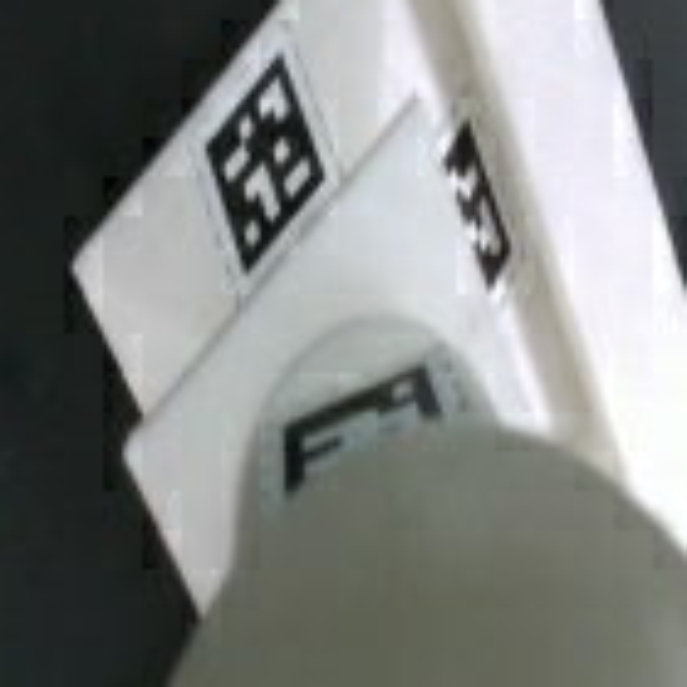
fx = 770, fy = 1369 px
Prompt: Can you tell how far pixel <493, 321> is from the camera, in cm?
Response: Around 12.2 cm.

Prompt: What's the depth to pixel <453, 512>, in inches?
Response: The camera is 2.6 in from pixel <453, 512>.

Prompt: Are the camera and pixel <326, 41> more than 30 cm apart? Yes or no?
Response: no

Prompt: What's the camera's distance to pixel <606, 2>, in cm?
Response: It's about 17.9 cm away.

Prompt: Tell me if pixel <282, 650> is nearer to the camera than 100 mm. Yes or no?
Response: yes

